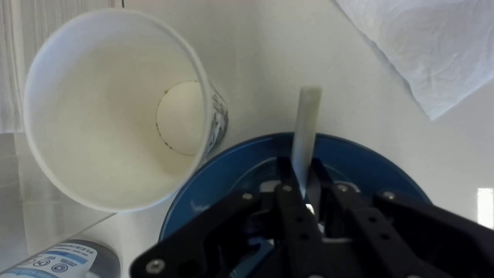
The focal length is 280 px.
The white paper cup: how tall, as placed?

11.9 cm

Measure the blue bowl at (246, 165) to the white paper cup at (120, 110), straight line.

9.0 cm

